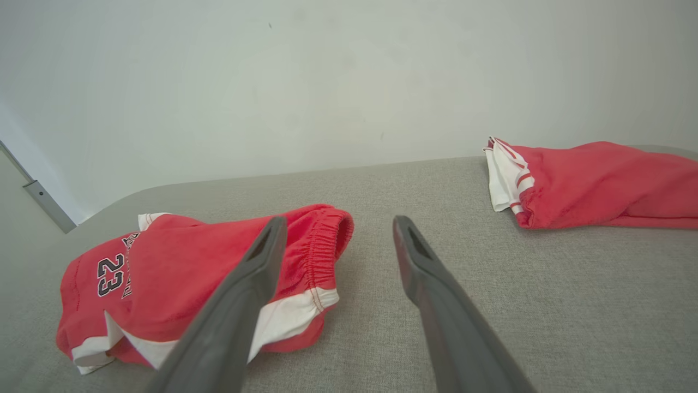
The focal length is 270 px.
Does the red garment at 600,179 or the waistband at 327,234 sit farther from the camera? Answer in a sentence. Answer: Of the red garment at 600,179 and the waistband at 327,234, the one sitting further away is the red garment.
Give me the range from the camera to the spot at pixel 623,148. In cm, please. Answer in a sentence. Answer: Seen from the camera, the spot at pixel 623,148 lies at a depth of 26.7 cm.
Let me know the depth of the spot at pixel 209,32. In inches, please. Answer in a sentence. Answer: In camera coordinates, the spot at pixel 209,32 has a depth of 20.3 in.
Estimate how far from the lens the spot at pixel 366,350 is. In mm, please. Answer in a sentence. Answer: The camera sees the spot at pixel 366,350 at a depth of 175 mm.
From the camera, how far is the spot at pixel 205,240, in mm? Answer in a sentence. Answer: The range from the camera to the spot at pixel 205,240 is 201 mm.
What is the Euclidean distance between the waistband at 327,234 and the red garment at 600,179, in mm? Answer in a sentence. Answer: The waistband at 327,234 and the red garment at 600,179 are 241 mm apart.
